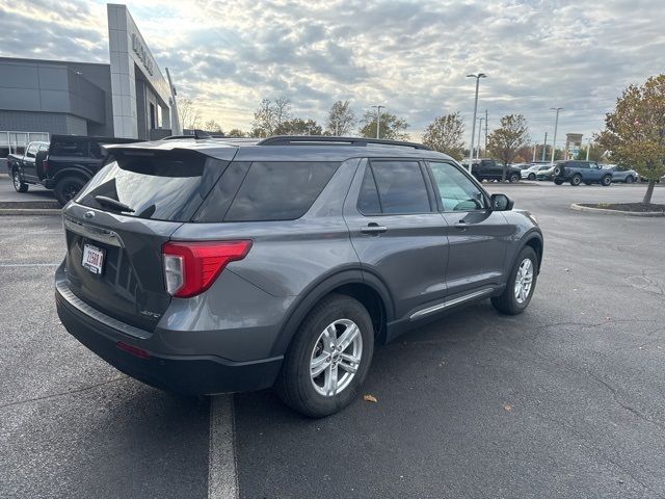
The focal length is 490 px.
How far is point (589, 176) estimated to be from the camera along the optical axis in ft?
121

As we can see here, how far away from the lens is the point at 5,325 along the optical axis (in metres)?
4.57

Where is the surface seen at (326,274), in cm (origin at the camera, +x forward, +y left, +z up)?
(297, 3, -16)

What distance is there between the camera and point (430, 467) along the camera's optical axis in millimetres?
2734

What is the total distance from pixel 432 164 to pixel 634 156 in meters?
15.9

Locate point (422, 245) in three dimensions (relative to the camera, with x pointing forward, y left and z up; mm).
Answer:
(3771, -697, 28)

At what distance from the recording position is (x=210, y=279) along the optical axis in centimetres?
254

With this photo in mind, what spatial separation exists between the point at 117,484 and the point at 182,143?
6.49 feet

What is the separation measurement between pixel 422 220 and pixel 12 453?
306 centimetres

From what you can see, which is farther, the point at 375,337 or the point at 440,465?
the point at 375,337

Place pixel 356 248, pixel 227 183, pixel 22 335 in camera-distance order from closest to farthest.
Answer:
pixel 227 183 < pixel 356 248 < pixel 22 335

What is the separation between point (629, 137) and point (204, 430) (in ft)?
61.6

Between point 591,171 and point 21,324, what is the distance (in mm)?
39849

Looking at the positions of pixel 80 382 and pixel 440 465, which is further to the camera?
pixel 80 382

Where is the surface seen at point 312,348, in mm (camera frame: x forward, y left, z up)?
(2996, 125, -611)

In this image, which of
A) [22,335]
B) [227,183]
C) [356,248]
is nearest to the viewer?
[227,183]

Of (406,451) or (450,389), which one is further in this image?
(450,389)

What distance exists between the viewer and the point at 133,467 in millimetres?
2650

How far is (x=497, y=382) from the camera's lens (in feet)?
12.5

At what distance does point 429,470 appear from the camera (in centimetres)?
271

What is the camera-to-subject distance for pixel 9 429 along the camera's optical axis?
2.94 metres

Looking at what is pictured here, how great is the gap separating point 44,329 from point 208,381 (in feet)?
9.14

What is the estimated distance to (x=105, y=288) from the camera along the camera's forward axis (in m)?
2.89
